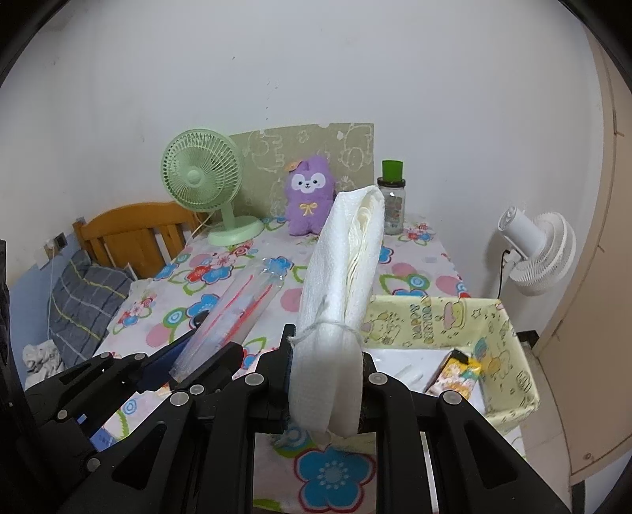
Input: Along the viewing direction, how far away is the yellow box @ (509, 356)?
Output: 186mm
Input: Estimate the true distance between the yellow box @ (509, 356) and the spot at (153, 174).
Output: 1062mm
Input: For the log: distance between the spot at (339, 463) and the spot at (320, 87)?
Output: 779mm
Input: Along the optical axis, what's the offset from the spot at (247, 112) to the spot at (153, 174)?
Output: 124mm
Input: Checking: how far is the spot at (503, 264) from my camera right now?
Output: 585mm
